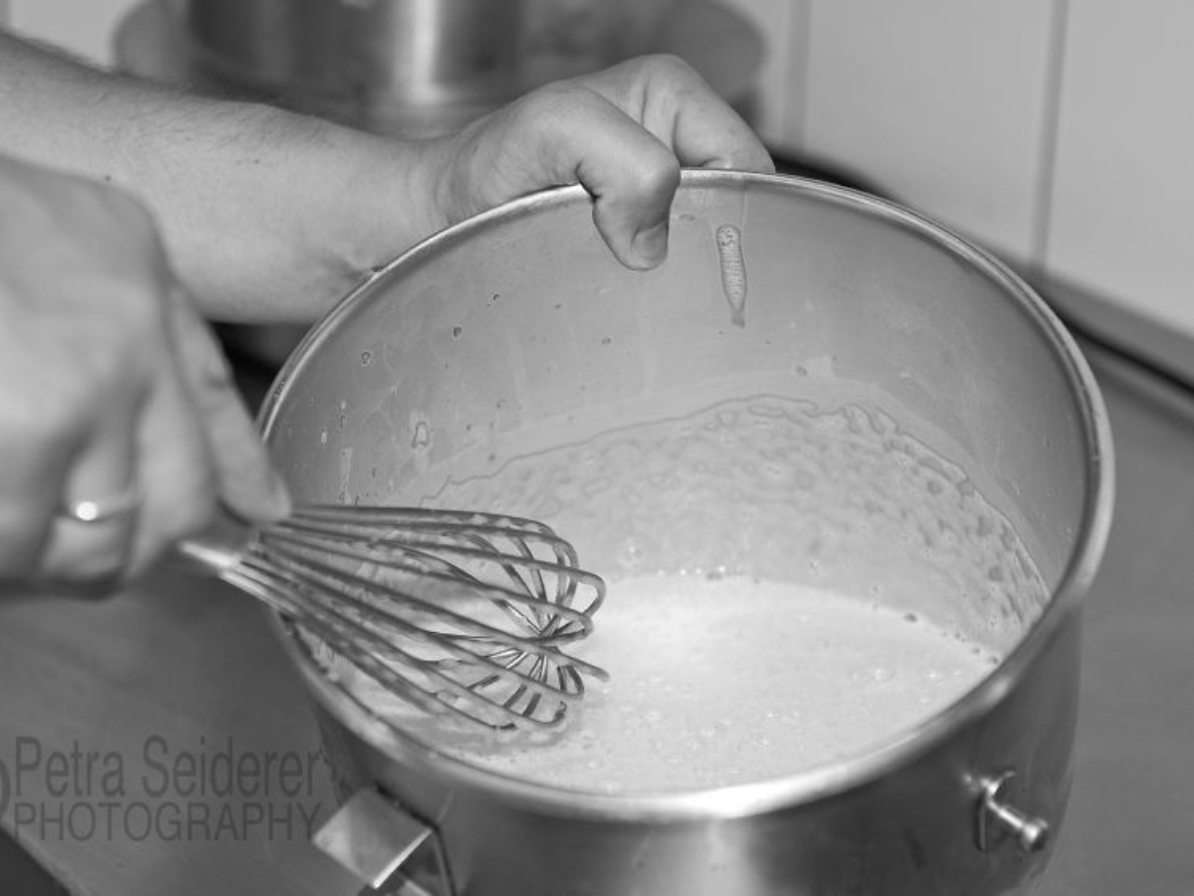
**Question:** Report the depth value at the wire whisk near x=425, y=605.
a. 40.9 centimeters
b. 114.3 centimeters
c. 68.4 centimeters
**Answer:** c. 68.4 centimeters

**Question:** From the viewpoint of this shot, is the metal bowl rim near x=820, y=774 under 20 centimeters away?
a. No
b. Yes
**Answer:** a. No

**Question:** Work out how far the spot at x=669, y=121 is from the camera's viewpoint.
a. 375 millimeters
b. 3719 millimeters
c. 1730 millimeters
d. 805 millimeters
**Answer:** d. 805 millimeters

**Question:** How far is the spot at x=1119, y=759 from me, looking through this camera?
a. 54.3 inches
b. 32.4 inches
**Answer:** b. 32.4 inches

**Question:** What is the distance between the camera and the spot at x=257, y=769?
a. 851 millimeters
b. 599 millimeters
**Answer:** a. 851 millimeters

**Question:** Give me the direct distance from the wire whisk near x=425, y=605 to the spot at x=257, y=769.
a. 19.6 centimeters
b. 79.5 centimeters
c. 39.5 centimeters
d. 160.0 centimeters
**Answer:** a. 19.6 centimeters

